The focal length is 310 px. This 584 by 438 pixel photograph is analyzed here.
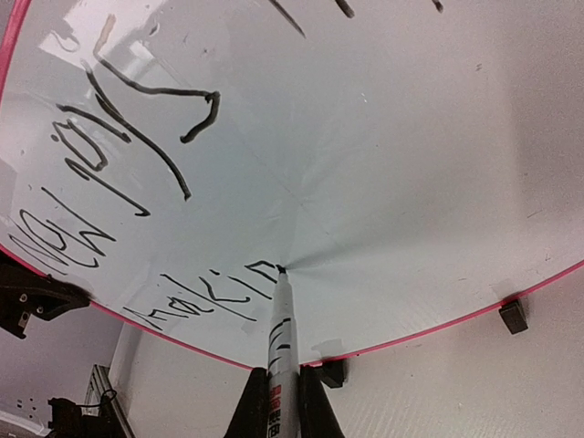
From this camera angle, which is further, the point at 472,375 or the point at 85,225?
the point at 472,375

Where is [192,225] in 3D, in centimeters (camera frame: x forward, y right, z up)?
(12.8, -3.9, -0.2)

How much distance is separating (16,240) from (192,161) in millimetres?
149

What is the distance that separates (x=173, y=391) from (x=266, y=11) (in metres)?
0.500

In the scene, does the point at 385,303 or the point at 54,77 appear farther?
the point at 385,303

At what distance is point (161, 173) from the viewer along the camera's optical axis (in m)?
0.107

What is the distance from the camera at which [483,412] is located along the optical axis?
6.39 inches

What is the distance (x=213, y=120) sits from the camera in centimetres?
9.0

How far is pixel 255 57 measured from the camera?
7.5cm

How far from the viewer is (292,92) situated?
8.3 centimetres

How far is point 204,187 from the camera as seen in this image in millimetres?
111

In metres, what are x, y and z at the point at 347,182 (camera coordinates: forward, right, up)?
(0.106, 0.021, 0.013)

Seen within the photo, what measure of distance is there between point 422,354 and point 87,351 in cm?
73.7

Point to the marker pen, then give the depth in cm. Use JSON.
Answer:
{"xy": [282, 337], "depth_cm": 10.3}

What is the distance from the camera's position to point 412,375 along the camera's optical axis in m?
0.212

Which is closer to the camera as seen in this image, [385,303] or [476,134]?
[476,134]

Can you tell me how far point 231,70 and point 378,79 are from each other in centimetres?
4.0

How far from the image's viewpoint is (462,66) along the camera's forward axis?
7.1 centimetres
